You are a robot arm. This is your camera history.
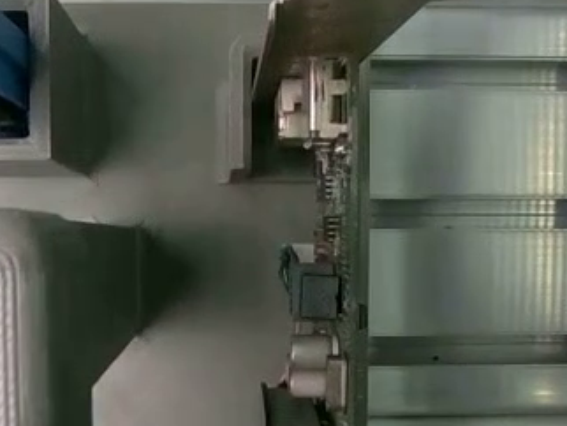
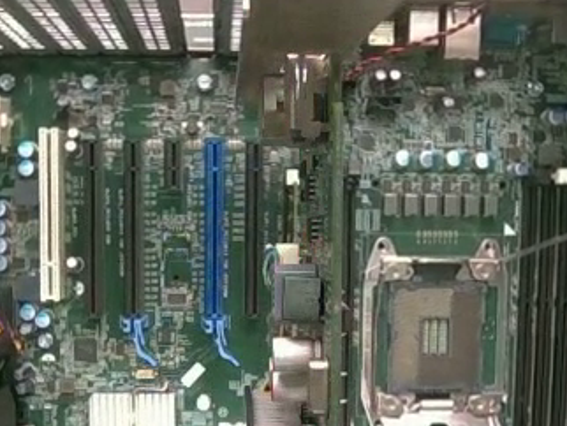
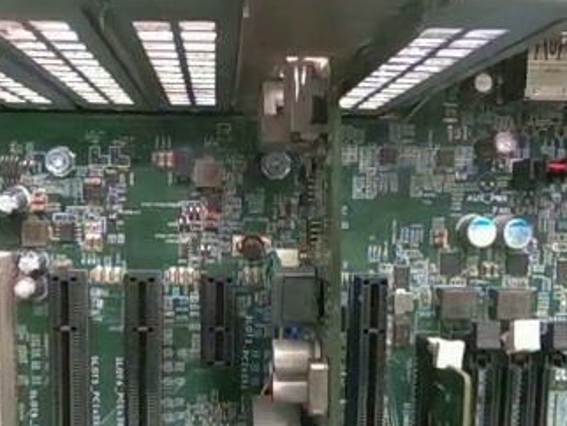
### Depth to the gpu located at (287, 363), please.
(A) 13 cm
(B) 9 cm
A

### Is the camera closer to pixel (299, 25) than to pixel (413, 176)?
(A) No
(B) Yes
B

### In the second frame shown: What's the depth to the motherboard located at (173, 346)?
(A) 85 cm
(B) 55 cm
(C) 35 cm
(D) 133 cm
C

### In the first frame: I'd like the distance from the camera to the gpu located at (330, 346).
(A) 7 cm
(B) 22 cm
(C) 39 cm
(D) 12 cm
D

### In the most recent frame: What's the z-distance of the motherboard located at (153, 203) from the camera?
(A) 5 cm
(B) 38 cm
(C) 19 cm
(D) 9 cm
C

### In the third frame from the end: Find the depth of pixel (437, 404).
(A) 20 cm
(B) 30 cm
A

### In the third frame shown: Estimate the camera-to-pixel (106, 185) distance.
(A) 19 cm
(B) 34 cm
A

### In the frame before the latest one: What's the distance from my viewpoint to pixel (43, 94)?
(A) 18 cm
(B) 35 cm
B

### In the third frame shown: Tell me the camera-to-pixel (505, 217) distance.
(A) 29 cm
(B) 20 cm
B

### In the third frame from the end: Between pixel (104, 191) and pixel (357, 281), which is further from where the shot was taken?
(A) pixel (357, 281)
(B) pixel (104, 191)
B

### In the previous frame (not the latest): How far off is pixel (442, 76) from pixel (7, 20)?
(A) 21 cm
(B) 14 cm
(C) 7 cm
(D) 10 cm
A

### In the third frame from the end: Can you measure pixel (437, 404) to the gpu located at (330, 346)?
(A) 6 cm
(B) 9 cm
B

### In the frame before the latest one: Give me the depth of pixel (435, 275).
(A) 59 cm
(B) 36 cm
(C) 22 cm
B

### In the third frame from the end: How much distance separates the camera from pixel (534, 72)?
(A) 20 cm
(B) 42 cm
A

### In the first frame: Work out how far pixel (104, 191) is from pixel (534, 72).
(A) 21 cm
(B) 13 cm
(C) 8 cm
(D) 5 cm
B

